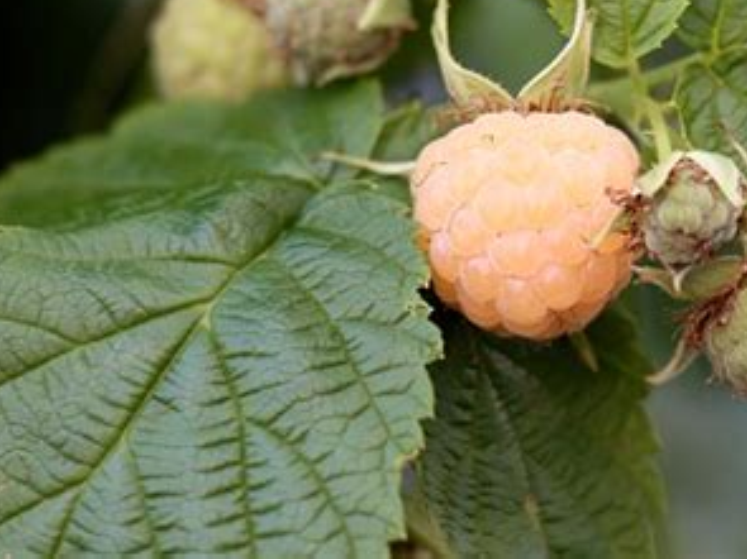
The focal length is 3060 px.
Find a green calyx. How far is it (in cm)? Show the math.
Pixel: (535, 89)
Edges: (431, 29), (588, 79)
Size in the image = √((588 - 431)² + (79 - 29)²) = 165 px
True size ≈ 1.4 cm
Distance from the camera = focal length · true size / size in the image = 3060 · 1.4 / 165 = 26.0 cm
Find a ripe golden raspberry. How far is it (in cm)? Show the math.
Pixel: (525, 218)
Edges: (525, 115), (527, 337)
Size in the image = √((527 - 525)² + (337 - 115)²) = 222 px
True size ≈ 1.9 cm
Distance from the camera = focal length · true size / size in the image = 3060 · 1.9 / 222 = 26.2 cm
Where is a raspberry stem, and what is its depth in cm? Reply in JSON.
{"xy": [649, 112], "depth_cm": 27.1}
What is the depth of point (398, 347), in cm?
25.7
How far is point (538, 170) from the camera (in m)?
0.26
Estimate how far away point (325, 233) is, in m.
0.27
